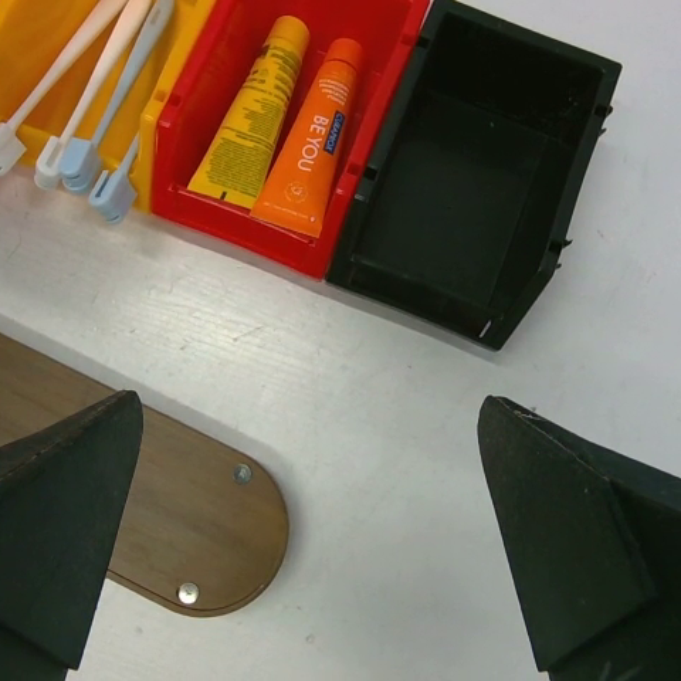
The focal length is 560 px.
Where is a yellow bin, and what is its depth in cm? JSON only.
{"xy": [24, 34], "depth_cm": 34.7}
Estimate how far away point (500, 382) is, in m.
0.38
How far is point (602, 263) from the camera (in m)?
0.39
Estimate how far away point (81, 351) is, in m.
0.38
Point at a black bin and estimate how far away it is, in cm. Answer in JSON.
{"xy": [456, 233], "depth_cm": 39.0}
